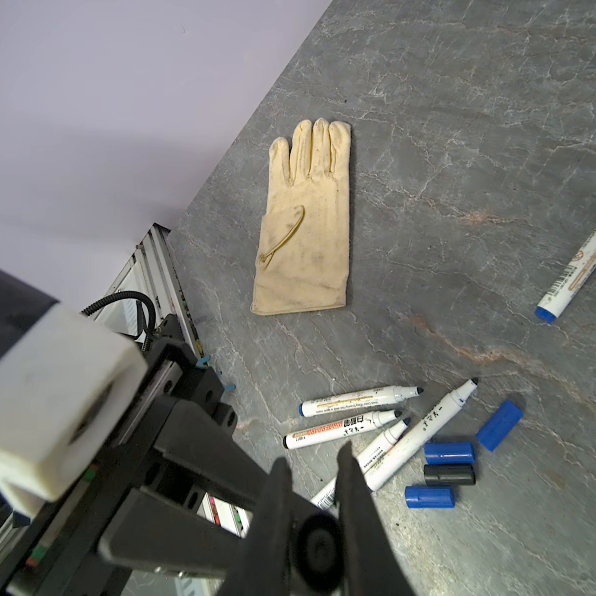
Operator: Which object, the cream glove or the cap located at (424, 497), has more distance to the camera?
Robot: cream glove
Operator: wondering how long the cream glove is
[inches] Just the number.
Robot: 9.2
